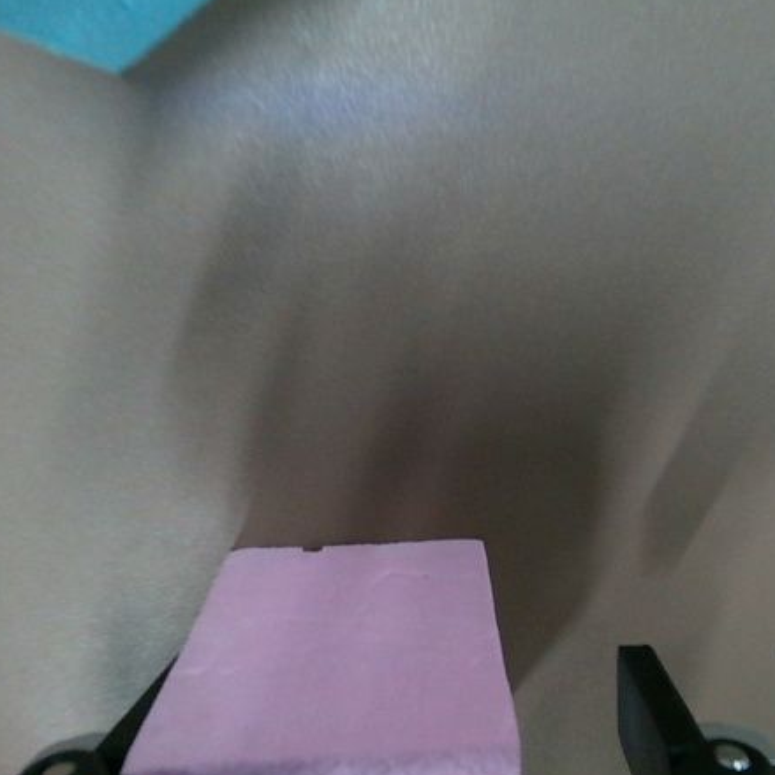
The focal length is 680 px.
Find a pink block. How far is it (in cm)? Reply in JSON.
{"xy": [337, 694], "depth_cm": 11.2}
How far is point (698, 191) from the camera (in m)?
0.141
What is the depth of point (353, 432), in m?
0.151
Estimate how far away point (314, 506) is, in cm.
15.6
